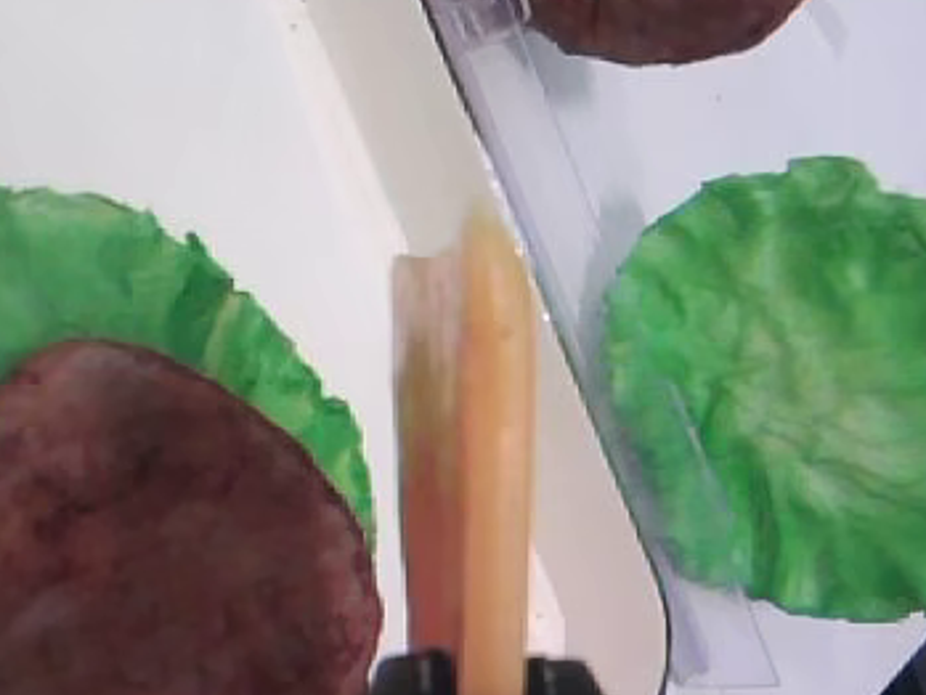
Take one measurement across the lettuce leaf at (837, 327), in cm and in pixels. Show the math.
Actual span ≈ 11.5 cm
Edge pixels: (798, 164), (906, 612)
Span in the image = √((906 − 798)² + (612 − 164)²) = 461 px
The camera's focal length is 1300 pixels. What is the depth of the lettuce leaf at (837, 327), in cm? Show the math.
Distance = focal length × actual span ÷ span in the image = 1300 × 11.5 ÷ 461 = 32.4 cm
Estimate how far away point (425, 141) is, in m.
0.279
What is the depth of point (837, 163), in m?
0.288
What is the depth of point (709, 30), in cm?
28.3
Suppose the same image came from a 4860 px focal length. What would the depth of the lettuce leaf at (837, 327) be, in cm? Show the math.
Distance = focal length × actual span ÷ span in the image = 4860 × 11.5 ÷ 461 = 121.2 cm
